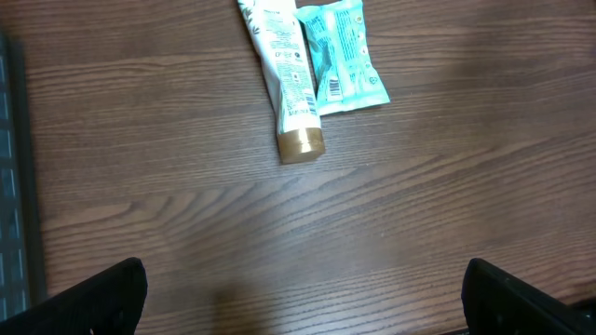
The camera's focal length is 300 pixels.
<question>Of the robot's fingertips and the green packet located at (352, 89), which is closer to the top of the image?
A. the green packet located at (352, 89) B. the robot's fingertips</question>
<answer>A</answer>
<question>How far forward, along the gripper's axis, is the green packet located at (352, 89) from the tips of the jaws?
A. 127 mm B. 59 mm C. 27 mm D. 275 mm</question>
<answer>D</answer>
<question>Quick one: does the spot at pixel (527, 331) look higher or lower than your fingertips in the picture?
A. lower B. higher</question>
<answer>A</answer>
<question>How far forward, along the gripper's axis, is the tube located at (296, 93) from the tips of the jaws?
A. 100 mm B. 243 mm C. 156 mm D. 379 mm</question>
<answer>B</answer>
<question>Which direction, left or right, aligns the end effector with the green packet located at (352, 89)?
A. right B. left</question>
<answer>A</answer>
